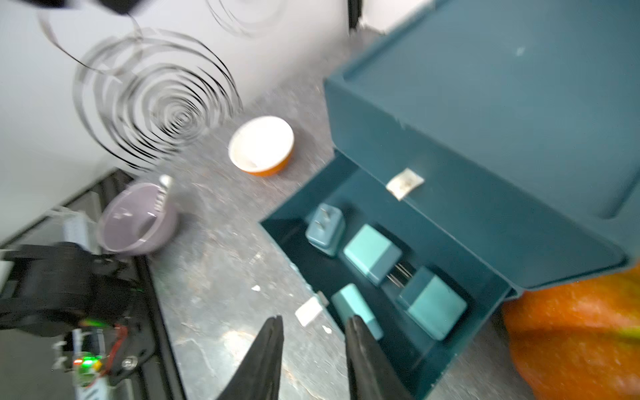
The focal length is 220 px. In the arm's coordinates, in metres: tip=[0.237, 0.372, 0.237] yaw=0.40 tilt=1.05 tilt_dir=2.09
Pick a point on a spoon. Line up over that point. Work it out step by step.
Spoon: at (161, 199)
Spot straight below the gripper: (352, 344)
Error right in the picture ≈ -0.251 m
Error up in the picture ≈ 0.164 m
Picture right, in the arm's axes = (cos(yaw), sin(yaw)) = (cos(0.40), sin(0.40)) = (0.921, 0.389)
Picture up, in the arm's axes = (-sin(yaw), cos(yaw)) = (-0.389, 0.921)
Move = error right × picture right + error up × picture up = -0.251 × (0.921, 0.389) + 0.164 × (-0.389, 0.921) = (-0.295, 0.053) m
Goal = tip + move = (0.237, 0.372) + (-0.295, 0.053) = (-0.058, 0.425) m
Distance to move = √((-0.295)² + 0.053²) = 0.300 m
Lined up before moving (within 0.02 m)? 0.300 ≥ 0.02, so no
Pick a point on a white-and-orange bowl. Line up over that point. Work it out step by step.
White-and-orange bowl: at (261, 145)
Spot straight below the gripper: (352, 344)
Error right in the picture ≈ -0.147 m
Error up in the picture ≈ 0.312 m
Picture right, in the arm's axes = (cos(yaw), sin(yaw)) = (cos(0.40), sin(0.40)) = (0.921, 0.389)
Picture up, in the arm's axes = (-sin(yaw), cos(yaw)) = (-0.389, 0.921)
Move = error right × picture right + error up × picture up = -0.147 × (0.921, 0.389) + 0.312 × (-0.389, 0.921) = (-0.257, 0.230) m
Goal = tip + move = (0.237, 0.372) + (-0.257, 0.230) = (-0.020, 0.602) m
Distance to move = √((-0.257)² + 0.230²) = 0.345 m
Lined up before moving (within 0.02 m)? 0.345 ≥ 0.02, so no
